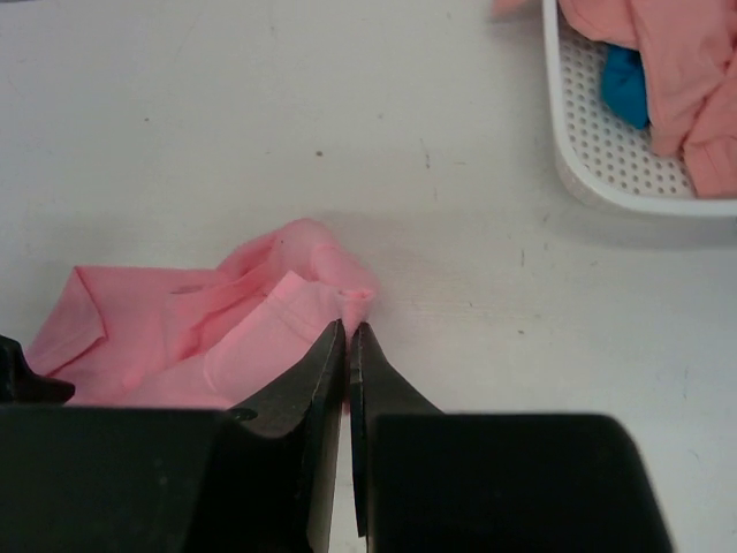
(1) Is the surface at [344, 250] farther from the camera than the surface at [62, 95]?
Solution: No.
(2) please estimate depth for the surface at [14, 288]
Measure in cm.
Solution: 49.9 centimeters.
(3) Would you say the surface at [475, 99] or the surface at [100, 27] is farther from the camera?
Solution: The surface at [100, 27].
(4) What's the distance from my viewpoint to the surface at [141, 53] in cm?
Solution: 52.0 centimeters.
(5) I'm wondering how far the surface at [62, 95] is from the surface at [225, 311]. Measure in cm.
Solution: 34.3 centimeters.
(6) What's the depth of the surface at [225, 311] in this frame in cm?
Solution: 44.6 centimeters.
